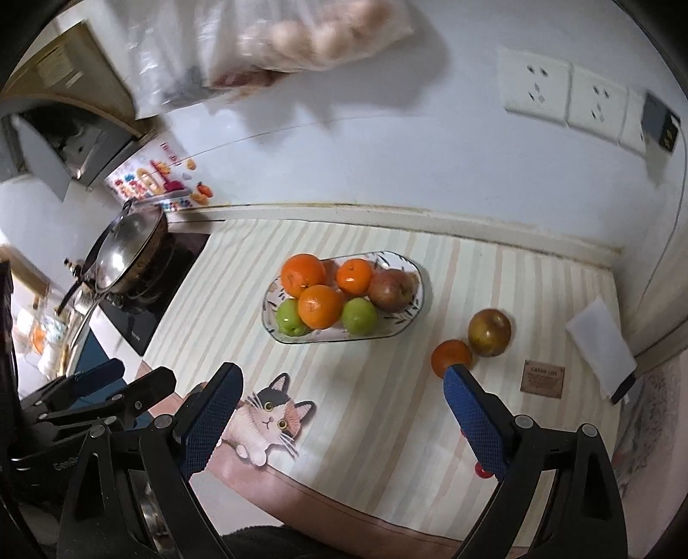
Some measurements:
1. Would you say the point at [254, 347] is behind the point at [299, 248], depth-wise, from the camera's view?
no
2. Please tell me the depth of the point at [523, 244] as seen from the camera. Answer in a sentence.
The point at [523, 244] has a depth from the camera of 39.1 cm.
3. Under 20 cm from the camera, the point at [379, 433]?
no
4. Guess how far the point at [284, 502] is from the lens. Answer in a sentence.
The distance between the lens and the point at [284, 502] is 29.7 cm.
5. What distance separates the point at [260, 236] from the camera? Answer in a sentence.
The estimated depth of the point at [260, 236] from the camera is 61.5 cm.
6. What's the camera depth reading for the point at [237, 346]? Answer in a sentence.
From the lens, the point at [237, 346] is about 46.9 cm away.
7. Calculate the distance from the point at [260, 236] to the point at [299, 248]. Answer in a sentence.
A straight line from the point at [260, 236] to the point at [299, 248] would be 13.1 cm long.
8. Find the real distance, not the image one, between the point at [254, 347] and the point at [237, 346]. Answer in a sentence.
The straight-line distance between the point at [254, 347] and the point at [237, 346] is 4.1 cm.
